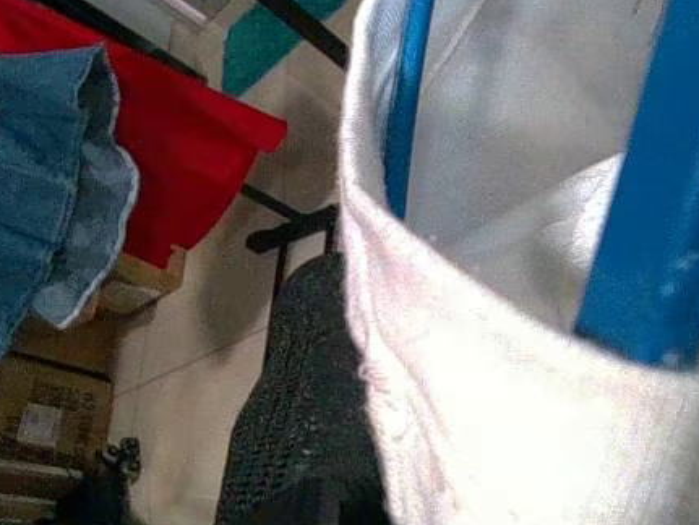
Query: How far is pixel (135, 164) from where the picture was taken?
a: 32.0 cm
b: 18.9 cm
c: 91.2 cm
d: 54.0 cm
Result: c
Query: What distance separates pixel (60, 213) from the camera?
a: 86.7 cm
b: 186.6 cm
Result: a
Query: Checking: how far is pixel (13, 117) from my camera right now?
a: 44.9 cm
b: 25.0 cm
c: 80.7 cm
d: 145.1 cm
Result: c
Query: Can you measure pixel (633, 221) to pixel (620, 436)?
a: 1.0 cm
b: 2.0 cm
Result: b
